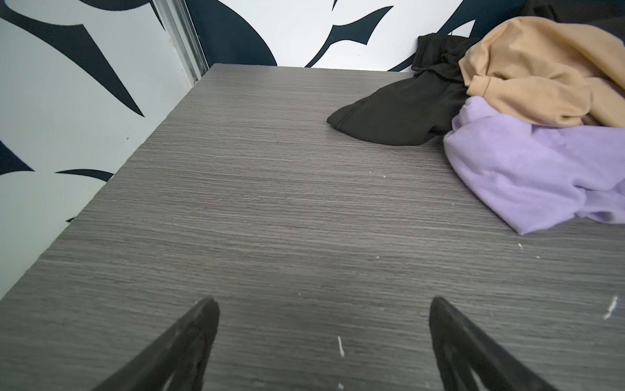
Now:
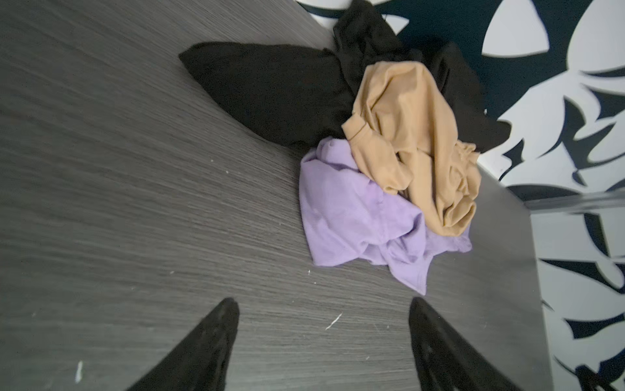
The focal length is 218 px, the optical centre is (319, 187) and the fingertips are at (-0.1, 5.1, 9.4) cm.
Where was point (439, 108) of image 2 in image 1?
[570, 31]
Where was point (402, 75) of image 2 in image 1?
[500, 36]
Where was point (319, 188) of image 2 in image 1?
[478, 144]
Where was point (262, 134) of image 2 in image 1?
[398, 141]
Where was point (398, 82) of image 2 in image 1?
[500, 42]
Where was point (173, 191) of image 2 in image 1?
[353, 197]
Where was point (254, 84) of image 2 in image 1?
[377, 112]
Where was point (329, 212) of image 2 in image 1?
[503, 162]
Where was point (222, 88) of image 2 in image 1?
[358, 124]
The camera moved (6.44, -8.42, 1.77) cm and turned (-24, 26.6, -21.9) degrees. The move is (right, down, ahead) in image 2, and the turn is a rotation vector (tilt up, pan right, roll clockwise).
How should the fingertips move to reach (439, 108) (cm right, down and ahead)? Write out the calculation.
Match in image 1: (570, 31)
Lens distortion: small
Corrected for the turn = (570, 31) rotated by (24, -26.6, 21.9) degrees = (490, 43)
Shift in y = 43 - 108 = -65 px
Pixels from centre = 43 - 187 = -144 px
Depth = (focal length * move down - pixels from centre * move ahead) / shift = (218 * (-8.42) - (-144) * 1.77) / (-65) = (-1835.56 - (-254.88)) / (-65) = -1580.68 / (-65) = 24.3 cm
Right of the camera ~ 13.3 cm
Down from the camera ~ -8.1 cm
From the fingertips = (right, down, depth) - fingertips = (13.3, -8.1, 24.3) - (-0.1, 5.1, 9.4) = (13.4, -13.2, 14.9) cm
Would closing now pinch that exact spot? no
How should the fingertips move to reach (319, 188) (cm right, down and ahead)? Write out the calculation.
Match in image 1: (478, 144)
Lens distortion: small
Corrected for the turn = (478, 144) rotated by (24, -26.6, 21.9) degrees = (386, 100)
Shift in y = 100 - 188 = -88 px
Pixels from centre = 100 - 187 = -87 px
Depth = (focal length * move down - pixels from centre * move ahead) / shift = (218 * (-8.42) - (-87) * 1.77) / (-88) = (-1835.56 - (-153.99)) / (-88) = -1681.57 / (-88) = 19.1 cm
Right of the camera = (x - centre x) * depth / focal length = (319 - 319) * 19.1 / 218 = 0.0 cm
Down from the camera = (y - centre y) * depth / focal length = (188 - 187) * 19.1 / 218 = 0.1 cm
From the fingertips = (right, down, depth) - fingertips = (0.0, 0.1, 19.1) - (-0.1, 5.1, 9.4) = (0.1, -5.0, 9.7) cm
Would closing now pinch that exact spot? no
